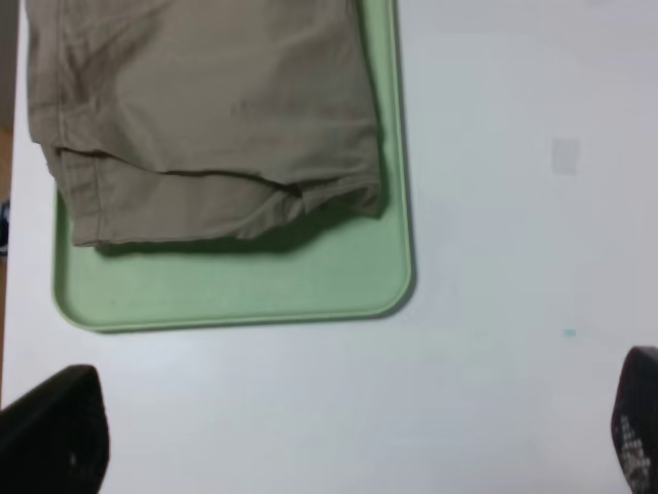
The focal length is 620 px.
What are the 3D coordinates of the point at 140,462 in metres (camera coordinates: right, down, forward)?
(-0.131, 0.152, 0.441)

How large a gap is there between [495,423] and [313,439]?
128 millimetres

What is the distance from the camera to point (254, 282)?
18.16 inches

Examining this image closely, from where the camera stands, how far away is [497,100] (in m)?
0.48

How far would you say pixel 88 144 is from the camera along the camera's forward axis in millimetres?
429

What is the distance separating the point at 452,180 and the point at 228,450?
0.837 ft

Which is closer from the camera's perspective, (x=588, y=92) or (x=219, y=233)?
(x=219, y=233)

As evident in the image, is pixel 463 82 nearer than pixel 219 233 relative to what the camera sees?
No

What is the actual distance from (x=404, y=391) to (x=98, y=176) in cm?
26.3

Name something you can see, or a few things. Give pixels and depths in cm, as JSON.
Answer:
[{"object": "folded khaki jeans", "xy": [206, 134], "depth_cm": 42.4}, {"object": "tray", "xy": [238, 292], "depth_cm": 46.0}]

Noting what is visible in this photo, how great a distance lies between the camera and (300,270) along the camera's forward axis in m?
0.46

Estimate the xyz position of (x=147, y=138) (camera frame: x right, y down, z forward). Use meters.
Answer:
(-0.126, -0.074, 0.440)

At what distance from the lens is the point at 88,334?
0.46 metres

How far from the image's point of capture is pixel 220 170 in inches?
16.54

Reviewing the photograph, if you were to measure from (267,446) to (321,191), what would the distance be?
7.15 inches

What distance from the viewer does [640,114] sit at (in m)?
0.48

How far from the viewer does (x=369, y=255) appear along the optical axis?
0.46m
